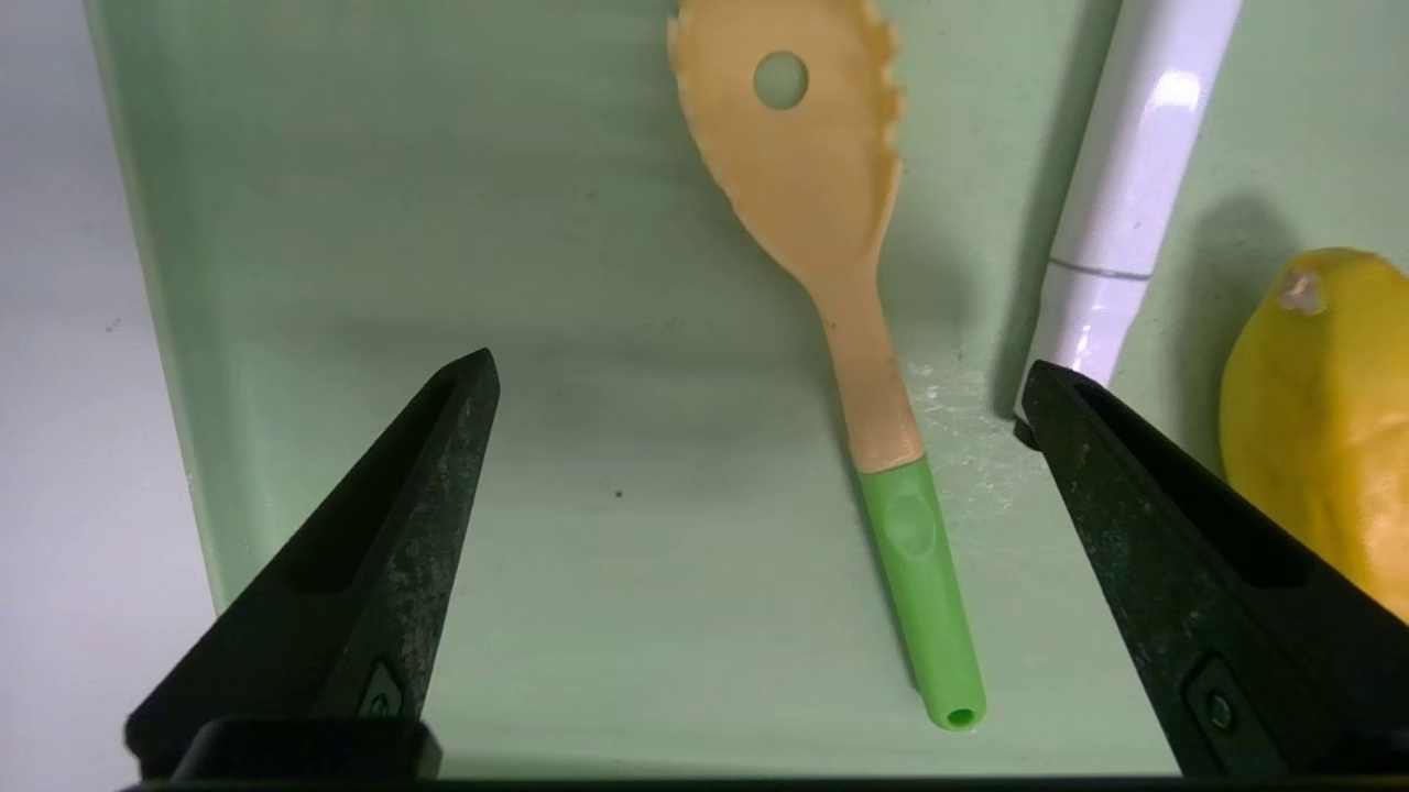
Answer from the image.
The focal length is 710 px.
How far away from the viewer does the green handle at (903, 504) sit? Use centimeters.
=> That's 14.4 centimeters.
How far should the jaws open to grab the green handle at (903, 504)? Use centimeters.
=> Just about 1.4 centimeters.
